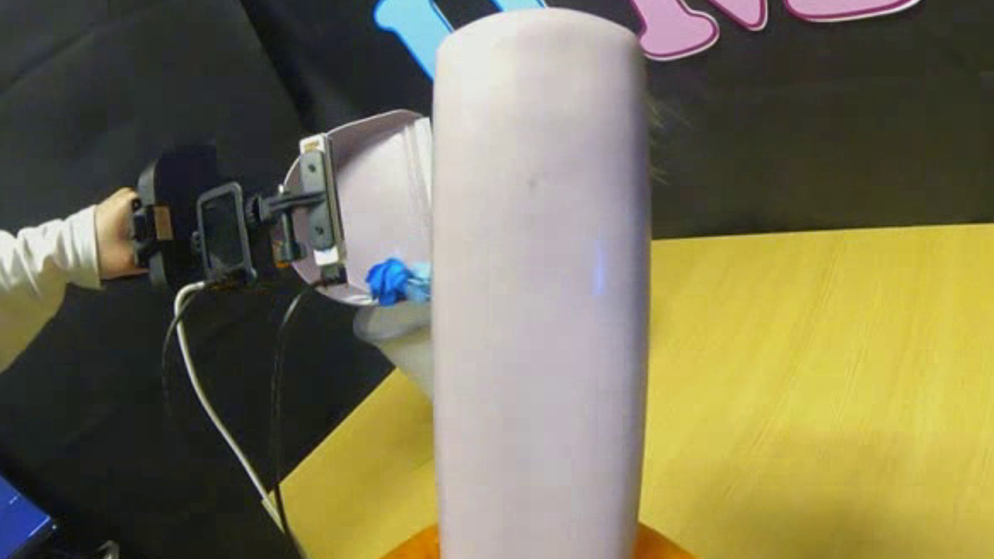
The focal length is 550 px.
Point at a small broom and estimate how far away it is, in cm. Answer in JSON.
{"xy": [537, 333], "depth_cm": 8.3}
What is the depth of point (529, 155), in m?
0.082
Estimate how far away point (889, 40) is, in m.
0.457
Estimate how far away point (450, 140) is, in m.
0.087
